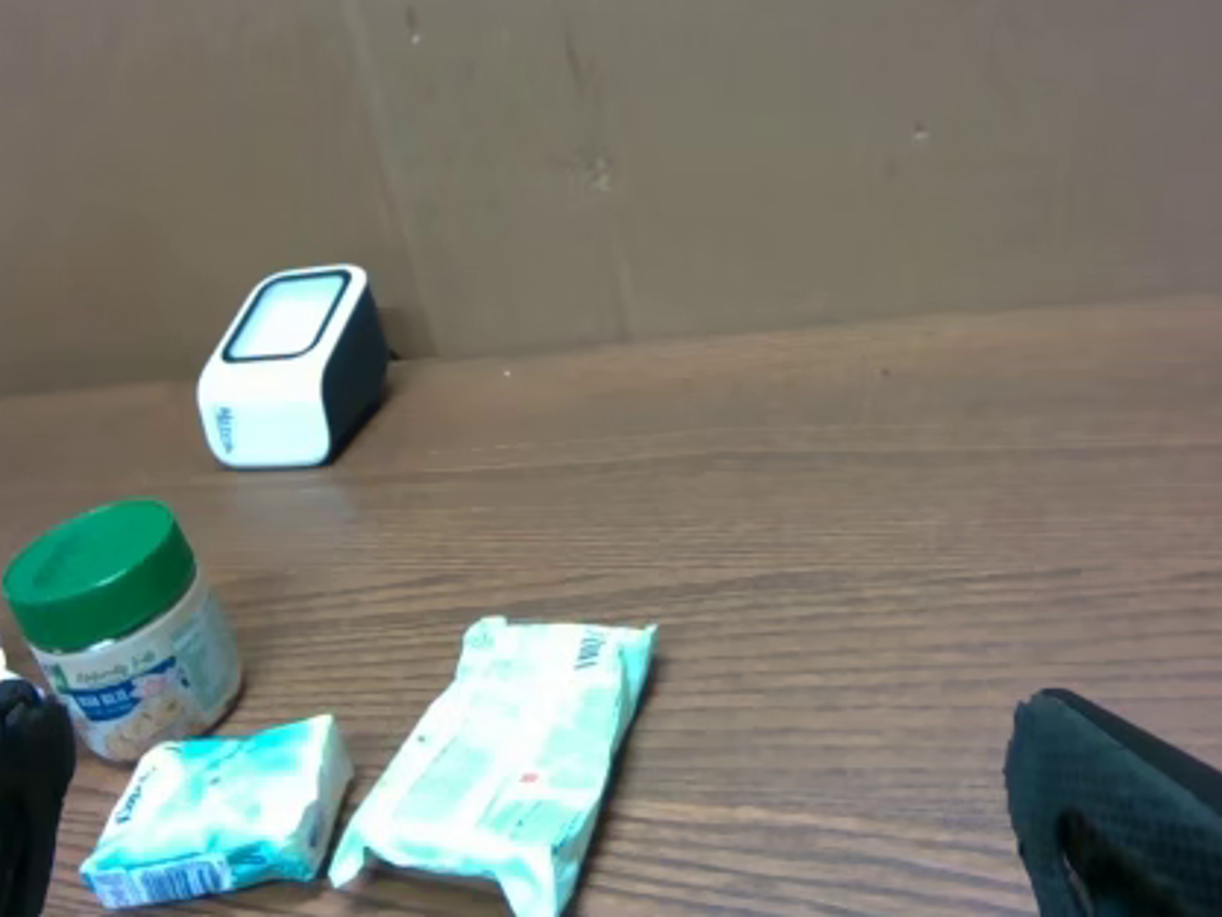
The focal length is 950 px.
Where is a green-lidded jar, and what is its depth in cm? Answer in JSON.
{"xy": [118, 631], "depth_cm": 34.8}
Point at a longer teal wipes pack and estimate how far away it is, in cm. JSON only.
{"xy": [511, 748], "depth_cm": 31.3}
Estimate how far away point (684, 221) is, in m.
0.609
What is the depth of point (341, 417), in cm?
58.5
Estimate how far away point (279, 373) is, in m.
0.567
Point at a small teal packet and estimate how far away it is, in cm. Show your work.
Position in the image: (221, 807)
Edges: (100, 832), (349, 793)
Apparent size = √((349 - 100)² + (832 - 793)²) = 252 px
Physical size ≈ 8.0 cm
Depth = focal length · physical size / apparent size = 950 · 8.0 / 252 = 30.2 cm
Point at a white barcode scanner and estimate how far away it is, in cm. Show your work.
Position in the image: (288, 370)
Edges: (201, 373), (388, 362)
Apparent size = √((388 - 201)² + (373 - 362)²) = 187 px
Physical size ≈ 11.9 cm
Depth = focal length · physical size / apparent size = 950 · 11.9 / 187 = 60.5 cm
